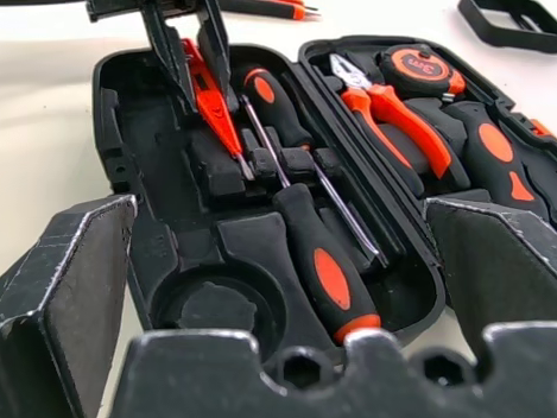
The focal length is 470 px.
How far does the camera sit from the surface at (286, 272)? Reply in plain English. Roughly 8.5 inches from the viewpoint.
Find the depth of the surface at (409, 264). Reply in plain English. About 9.3 inches from the camera.
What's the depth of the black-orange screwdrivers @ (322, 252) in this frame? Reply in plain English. 8.8 inches, roughly.
